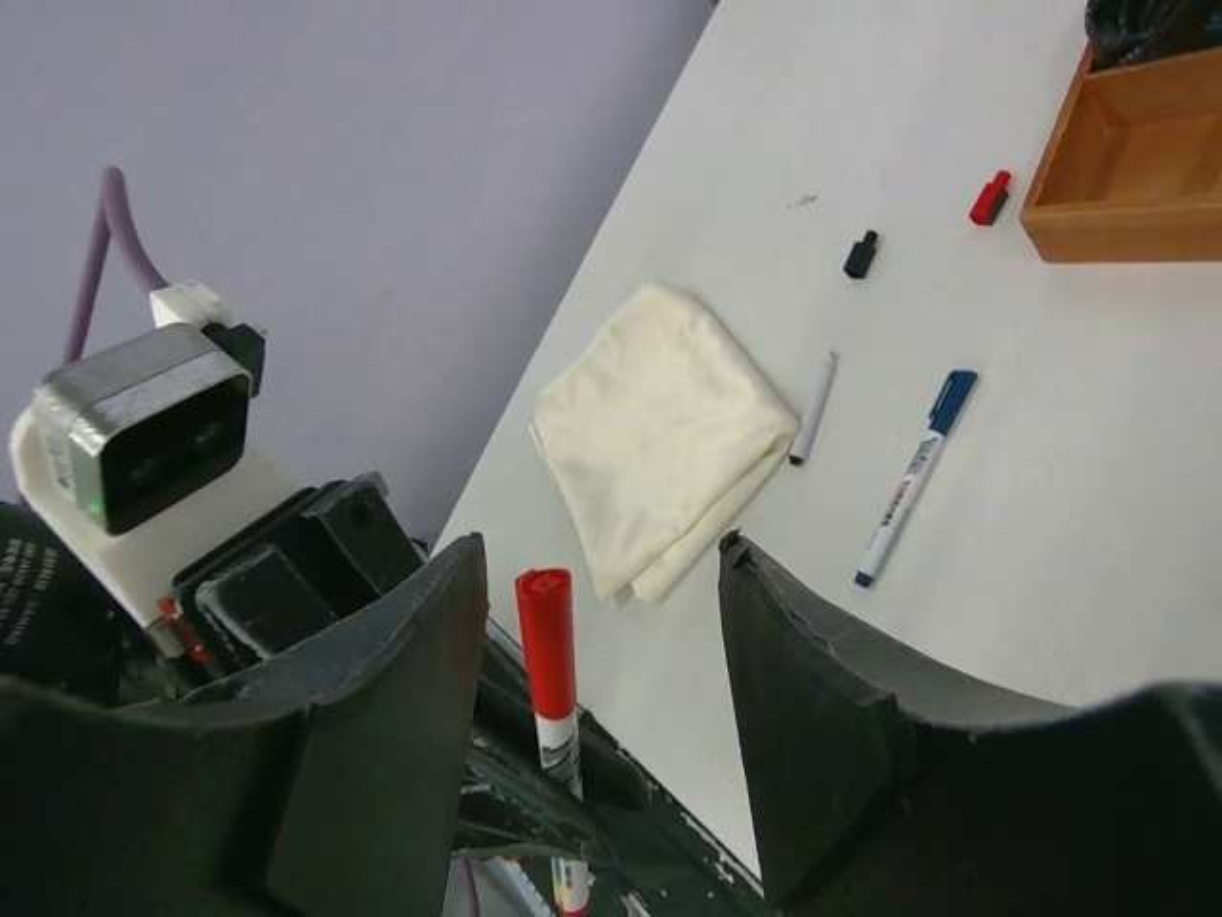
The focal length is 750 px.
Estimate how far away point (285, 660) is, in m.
0.087
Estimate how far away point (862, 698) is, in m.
0.070
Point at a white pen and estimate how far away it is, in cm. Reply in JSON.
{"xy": [961, 381], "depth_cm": 42.9}
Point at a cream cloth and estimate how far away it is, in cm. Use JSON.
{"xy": [659, 430], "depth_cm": 58.7}
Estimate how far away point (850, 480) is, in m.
0.467
